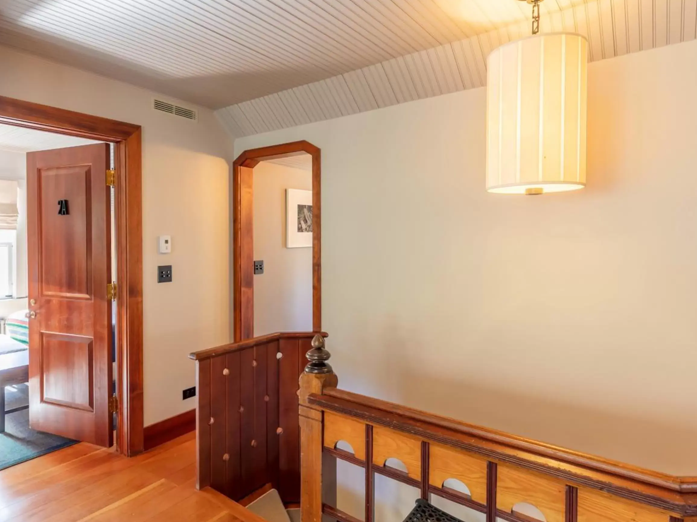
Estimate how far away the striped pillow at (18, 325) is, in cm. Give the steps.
Endpoints: (25, 309), (25, 345)
Actual size: about 33.0 cm
Apparent size = 345 - 309 = 36 px
Focal length: about 440 px
Depth = focal length * actual size / apparent size = 440 * 33.0 / 36 = 403.3 cm
